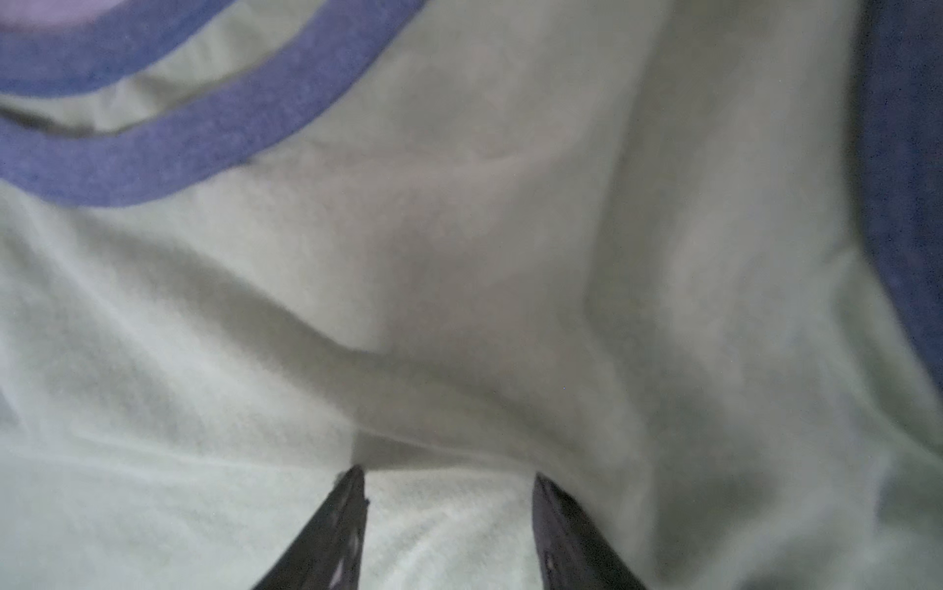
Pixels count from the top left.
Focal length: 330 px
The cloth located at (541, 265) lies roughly 6.3 centimeters from the fingertips.
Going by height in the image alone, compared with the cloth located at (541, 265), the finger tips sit lower.
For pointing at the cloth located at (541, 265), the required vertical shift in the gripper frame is up.
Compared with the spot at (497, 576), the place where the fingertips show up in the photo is higher.
